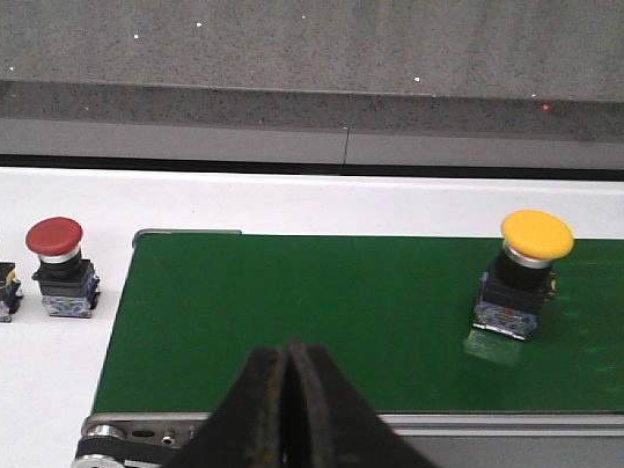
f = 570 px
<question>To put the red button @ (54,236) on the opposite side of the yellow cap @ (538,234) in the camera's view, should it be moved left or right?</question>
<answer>Right</answer>
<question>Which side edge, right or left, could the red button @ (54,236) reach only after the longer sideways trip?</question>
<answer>Right</answer>
